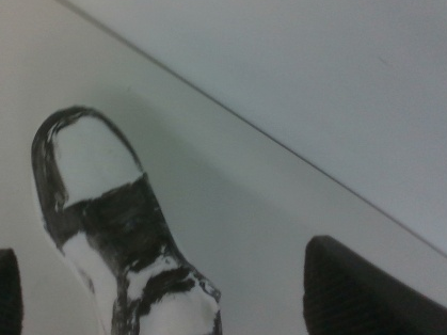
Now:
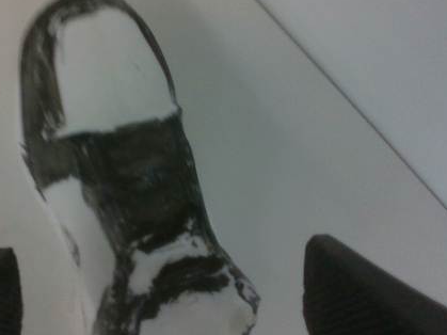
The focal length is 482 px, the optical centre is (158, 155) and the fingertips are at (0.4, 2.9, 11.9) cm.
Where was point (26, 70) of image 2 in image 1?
[36, 167]
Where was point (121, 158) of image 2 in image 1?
[109, 213]
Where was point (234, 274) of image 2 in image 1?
[197, 277]
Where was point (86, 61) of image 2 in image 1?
[76, 154]
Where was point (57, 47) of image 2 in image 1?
[54, 149]
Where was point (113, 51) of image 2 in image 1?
[92, 144]
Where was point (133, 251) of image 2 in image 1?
[127, 272]
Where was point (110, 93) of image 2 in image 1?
[95, 172]
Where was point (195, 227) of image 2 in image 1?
[167, 251]
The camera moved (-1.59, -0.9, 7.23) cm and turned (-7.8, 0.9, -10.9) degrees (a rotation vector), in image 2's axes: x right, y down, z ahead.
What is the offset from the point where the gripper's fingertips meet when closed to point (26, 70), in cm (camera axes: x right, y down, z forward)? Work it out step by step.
Match in image 1: (36, 167)
Lens distortion: small
Without the rotation = (36, 167) rotated by (7.8, -0.9, 10.9) degrees = (33, 77)
Shift in x = 33 - 26 = 7 px, too small to triangulate
Depth ≈ 15.9 cm
Right of the camera = (x - centre x) * depth / focal length = (26 - 158) * 15.9 / 482 = -4.4 cm
Down from the camera = (y - centre y) * depth / focal length = (70 - 155) * 15.9 / 482 = -2.8 cm
From the fingertips = (right, down, depth) - fingertips = (-4.4, -2.8, 15.9) - (0.4, 2.9, 11.9) = (-4.8, -5.7, 4.0) cm
Between the fingers? no
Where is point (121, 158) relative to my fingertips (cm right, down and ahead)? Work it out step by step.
Match in image 1: (109, 213)
Lens distortion: small
Without the rotation = (109, 213) rotated by (7.8, -0.9, 10.9) degrees = (98, 137)
Shift in x = 98 - 121 = -23 px
Pixels from centre = 98 - 158 = -60 px
Depth = (focal length * move right - pixels from centre * move ahead) / shift = (482 * (-1.59) - (-60) * 7.23) / (-23) = (-766.38 - (-433.8)) / (-23) = -332.58 / (-23) = 14.5 cm
Right of the camera = (x - centre x) * depth / focal length = (121 - 158) * 14.5 / 482 = -1.1 cm
Down from the camera = (y - centre y) * depth / focal length = (158 - 155) * 14.5 / 482 = 0.1 cm
From the fingertips = (right, down, depth) - fingertips = (-1.1, 0.1, 14.5) - (0.4, 2.9, 11.9) = (-1.5, -2.8, 2.6) cm
Between the fingers? no
